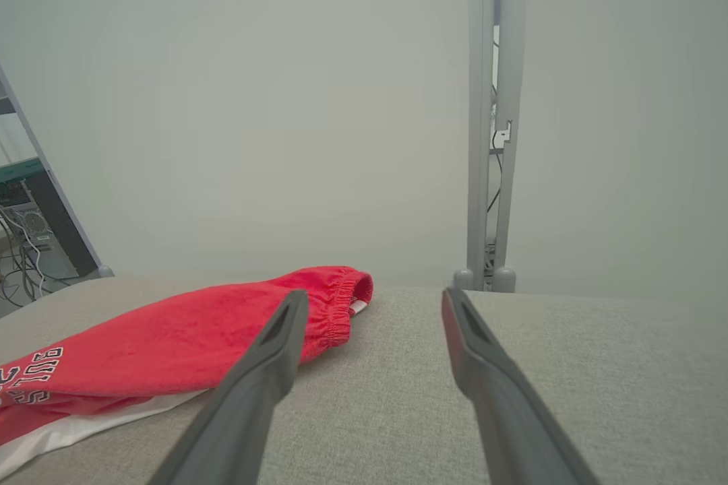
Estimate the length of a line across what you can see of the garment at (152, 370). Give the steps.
True size: about 7.9 cm
Opposite edges: (130, 312), (167, 408)
Size in the image = sqrt((167 - 130)^2 + (408 - 312)^2) = 103 px
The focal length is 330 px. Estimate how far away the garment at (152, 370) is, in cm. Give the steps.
Depth = focal length * true size / size in the image = 330 * 7.9 / 103 = 25.3 cm
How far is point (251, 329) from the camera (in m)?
0.258
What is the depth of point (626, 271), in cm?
56.5
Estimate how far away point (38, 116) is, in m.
0.703
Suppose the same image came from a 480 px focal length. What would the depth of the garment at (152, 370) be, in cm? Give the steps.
Depth = focal length * true size / size in the image = 480 * 7.9 / 103 = 36.8 cm
